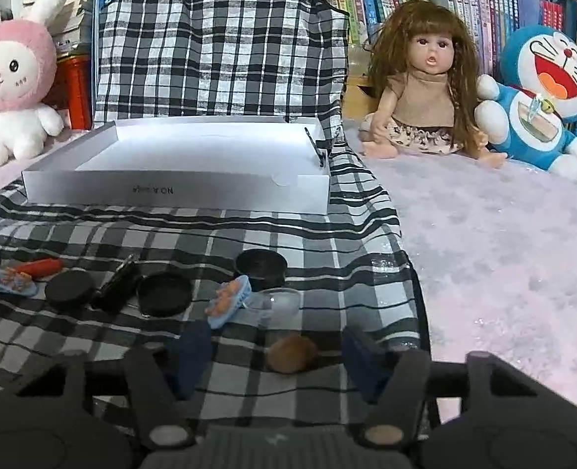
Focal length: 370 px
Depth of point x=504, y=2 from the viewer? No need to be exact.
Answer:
About 484 mm
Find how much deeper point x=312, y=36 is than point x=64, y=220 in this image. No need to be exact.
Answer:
About 218 mm
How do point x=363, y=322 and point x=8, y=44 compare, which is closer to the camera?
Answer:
Point x=363, y=322
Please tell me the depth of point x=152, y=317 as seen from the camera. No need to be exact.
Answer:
About 196 mm
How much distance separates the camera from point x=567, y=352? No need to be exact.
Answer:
About 172 mm
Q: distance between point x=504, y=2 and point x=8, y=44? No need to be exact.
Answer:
About 825 mm
